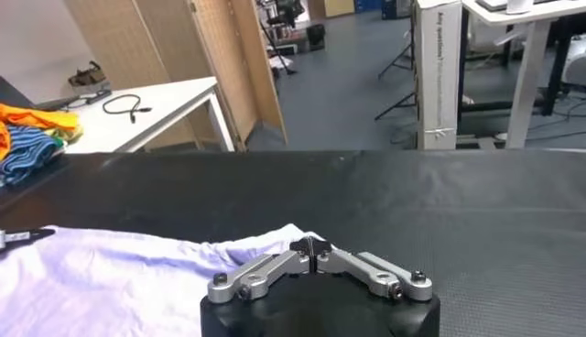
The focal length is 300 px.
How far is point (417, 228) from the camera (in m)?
0.332
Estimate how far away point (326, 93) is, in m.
3.052
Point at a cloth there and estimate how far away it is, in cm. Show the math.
Location: (33, 148)
Edges: (23, 179), (34, 127)
Span in pixels = sqrt((34 - 23)**2 + (179 - 127)**2) = 53 px
Physical span ~ 13.4 cm
Depth = focal length * physical span / span in pixels = 300 * 13.4 / 53 = 75.8 cm
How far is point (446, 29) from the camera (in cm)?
92.9
